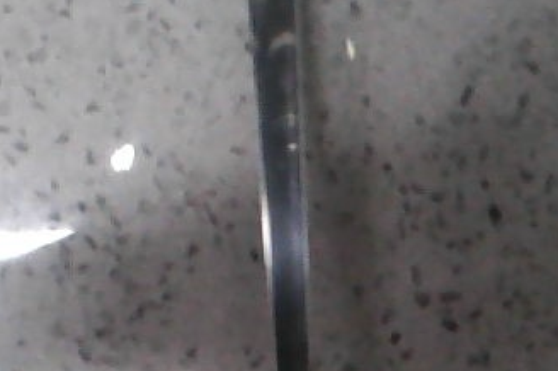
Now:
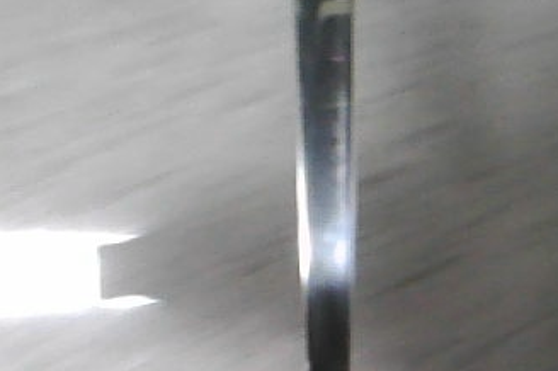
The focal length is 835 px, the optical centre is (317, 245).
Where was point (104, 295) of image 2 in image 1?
out of view
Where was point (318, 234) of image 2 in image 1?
moved
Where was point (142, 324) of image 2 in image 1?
out of view
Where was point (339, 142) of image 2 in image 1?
moved
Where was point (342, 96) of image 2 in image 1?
moved
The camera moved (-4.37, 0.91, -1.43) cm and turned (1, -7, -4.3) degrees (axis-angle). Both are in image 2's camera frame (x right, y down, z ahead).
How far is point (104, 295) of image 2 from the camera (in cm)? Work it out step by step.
Same point in image 1: out of view, so can't triangulate
Depth by eye ≈ 16.2 cm
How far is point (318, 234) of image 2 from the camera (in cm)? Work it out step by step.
Same point in image 1: it moved, so can't triangulate
Depth by eye ≈ 9.5 cm
